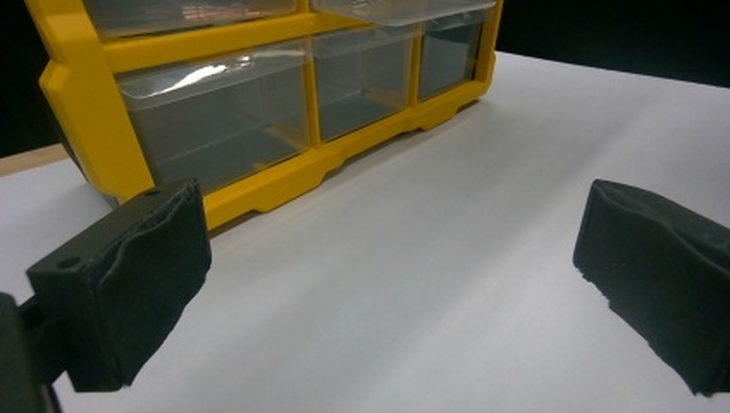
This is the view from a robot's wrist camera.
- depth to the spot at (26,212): 0.26 m
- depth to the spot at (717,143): 0.36 m
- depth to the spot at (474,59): 0.42 m
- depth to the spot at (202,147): 0.22 m
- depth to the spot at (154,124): 0.20 m
